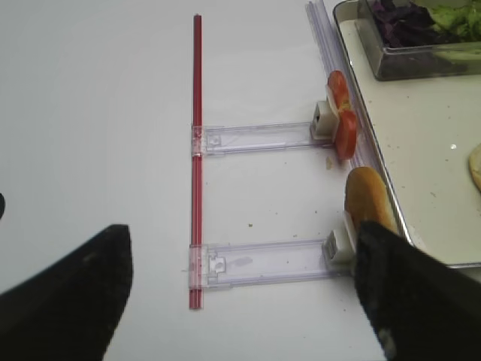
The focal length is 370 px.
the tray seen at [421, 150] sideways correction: right: 7.1 inches
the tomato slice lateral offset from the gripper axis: right: 3.6 inches
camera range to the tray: 14.4 inches
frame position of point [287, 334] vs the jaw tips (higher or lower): lower
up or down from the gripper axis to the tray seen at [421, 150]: down
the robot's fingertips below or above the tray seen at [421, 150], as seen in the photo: below
